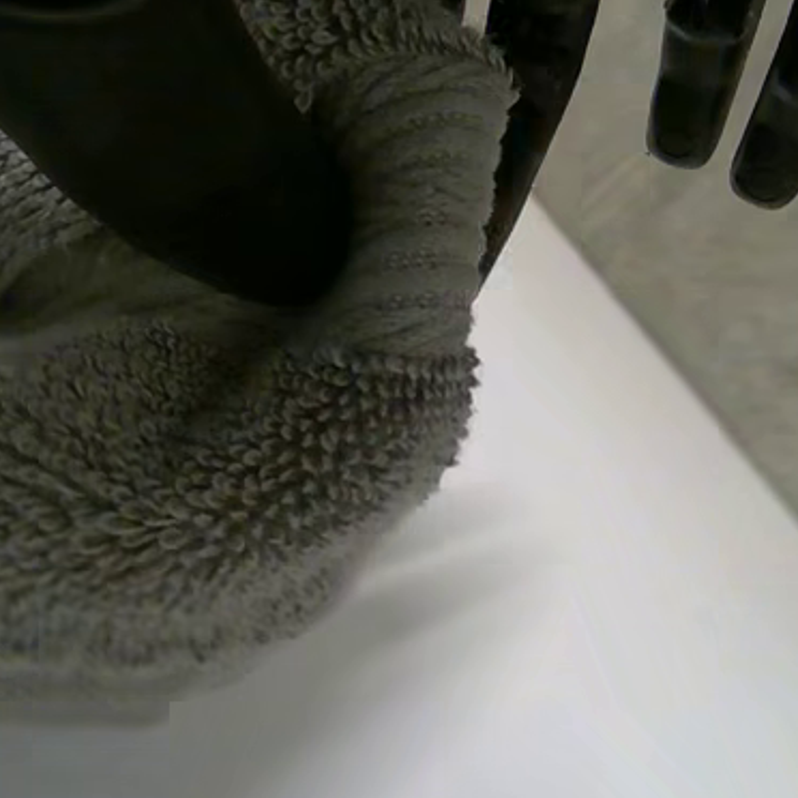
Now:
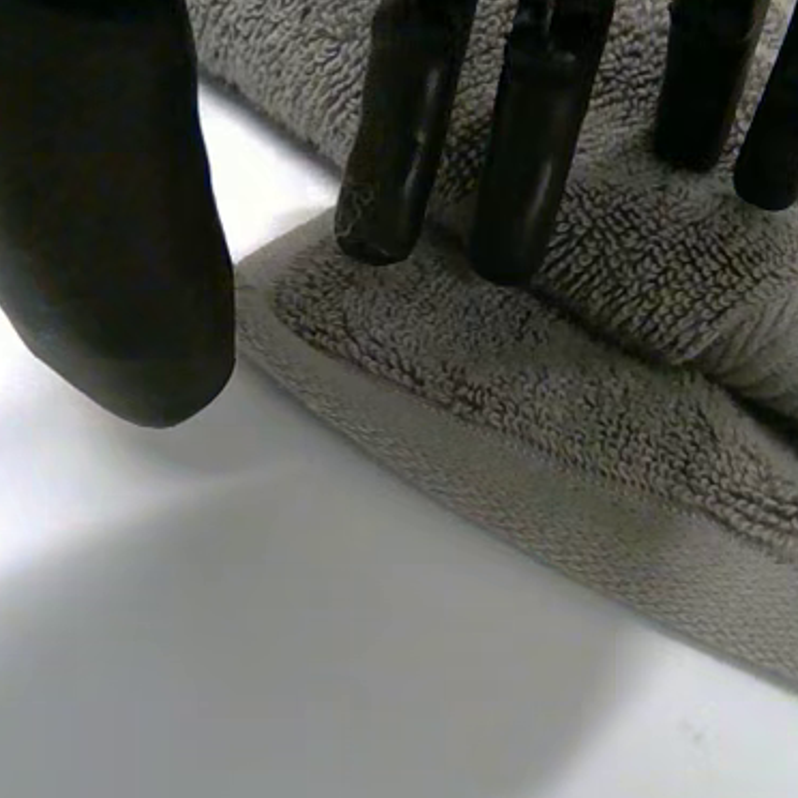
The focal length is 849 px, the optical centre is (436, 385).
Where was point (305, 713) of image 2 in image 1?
out of view
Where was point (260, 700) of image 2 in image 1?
out of view
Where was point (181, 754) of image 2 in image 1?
out of view
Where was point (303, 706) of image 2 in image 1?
out of view
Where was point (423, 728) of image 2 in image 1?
out of view
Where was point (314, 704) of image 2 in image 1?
out of view
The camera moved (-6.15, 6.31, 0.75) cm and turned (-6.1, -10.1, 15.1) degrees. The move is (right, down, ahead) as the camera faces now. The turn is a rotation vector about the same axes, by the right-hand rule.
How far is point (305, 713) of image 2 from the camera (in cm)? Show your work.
Match in image 1: out of view, so can't triangulate
Depth by eye ≈ 18.1 cm
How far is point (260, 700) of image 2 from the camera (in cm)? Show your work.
Match in image 1: out of view, so can't triangulate
Depth by eye ≈ 18.1 cm
